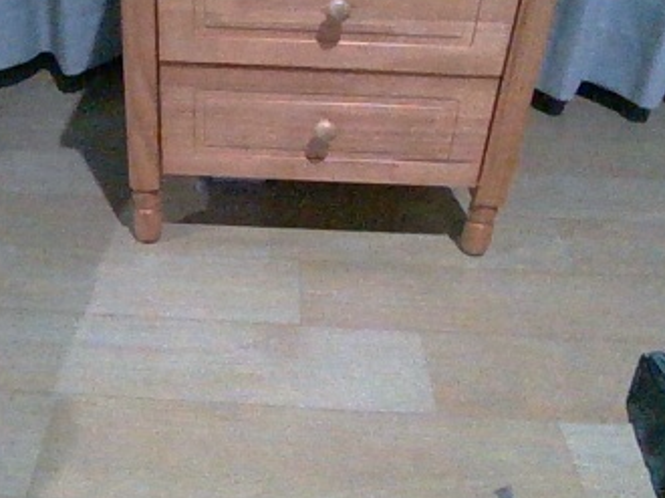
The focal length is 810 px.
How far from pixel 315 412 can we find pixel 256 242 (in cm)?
29.4

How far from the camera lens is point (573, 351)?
0.901m

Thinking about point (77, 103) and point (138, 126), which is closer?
point (138, 126)

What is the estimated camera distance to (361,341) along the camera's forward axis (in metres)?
0.878

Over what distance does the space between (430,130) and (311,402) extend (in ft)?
1.057

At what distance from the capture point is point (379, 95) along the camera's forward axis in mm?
868

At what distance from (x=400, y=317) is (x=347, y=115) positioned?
232 millimetres

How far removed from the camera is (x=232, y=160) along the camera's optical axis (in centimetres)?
89.7

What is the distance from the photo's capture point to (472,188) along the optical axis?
0.946 meters

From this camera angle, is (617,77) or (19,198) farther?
(617,77)

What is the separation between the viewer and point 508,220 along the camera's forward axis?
110.4 cm

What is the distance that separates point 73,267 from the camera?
0.934 meters

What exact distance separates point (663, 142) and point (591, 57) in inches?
7.13

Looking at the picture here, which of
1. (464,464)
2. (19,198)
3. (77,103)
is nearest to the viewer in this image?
(464,464)

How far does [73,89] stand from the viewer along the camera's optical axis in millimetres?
1330

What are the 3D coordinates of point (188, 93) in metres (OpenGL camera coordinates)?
(-0.156, 0.168, -0.853)

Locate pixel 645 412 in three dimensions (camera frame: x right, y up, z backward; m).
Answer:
(0.038, -0.020, -0.104)

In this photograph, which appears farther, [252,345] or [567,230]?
[567,230]

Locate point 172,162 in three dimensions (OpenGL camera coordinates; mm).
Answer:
(-181, 98, -892)

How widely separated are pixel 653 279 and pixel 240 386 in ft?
1.752

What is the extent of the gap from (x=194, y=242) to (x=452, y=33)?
1.315 feet

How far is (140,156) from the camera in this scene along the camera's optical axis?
0.888 meters

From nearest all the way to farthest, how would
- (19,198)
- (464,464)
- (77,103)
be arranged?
(464,464) < (19,198) < (77,103)
